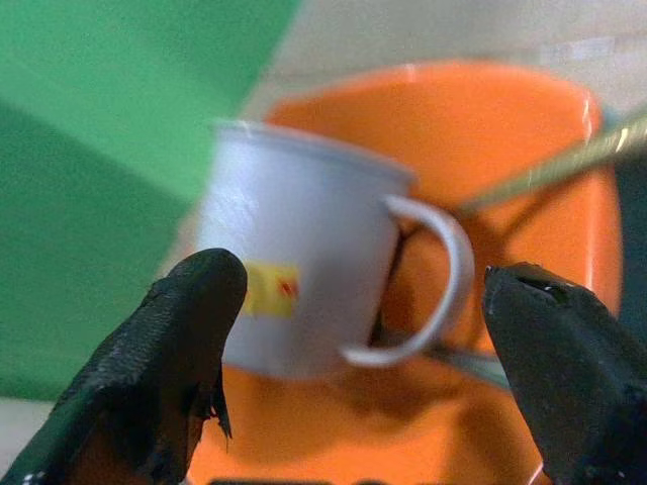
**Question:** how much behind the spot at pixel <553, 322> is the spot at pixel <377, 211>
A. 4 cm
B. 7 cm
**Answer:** B. 7 cm

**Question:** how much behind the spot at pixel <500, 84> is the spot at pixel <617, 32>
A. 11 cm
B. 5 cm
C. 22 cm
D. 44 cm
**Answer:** B. 5 cm

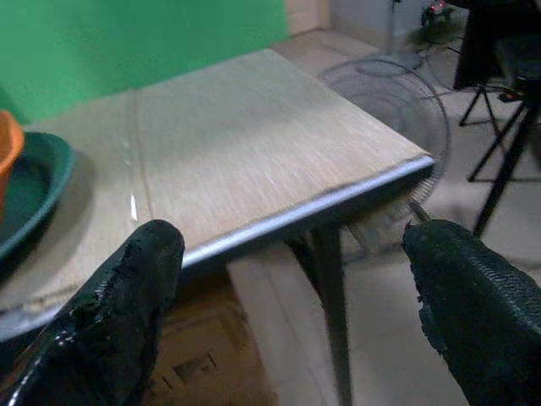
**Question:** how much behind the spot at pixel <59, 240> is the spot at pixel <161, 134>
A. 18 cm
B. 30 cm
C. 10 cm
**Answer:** C. 10 cm

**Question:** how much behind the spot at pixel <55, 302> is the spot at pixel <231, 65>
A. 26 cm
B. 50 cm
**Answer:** A. 26 cm

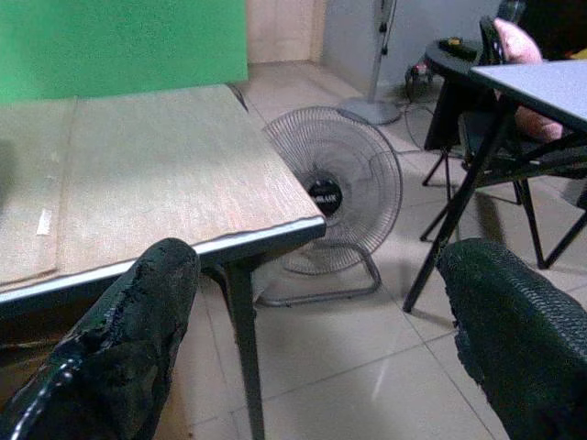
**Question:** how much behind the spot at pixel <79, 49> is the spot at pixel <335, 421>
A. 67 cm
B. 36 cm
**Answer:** B. 36 cm

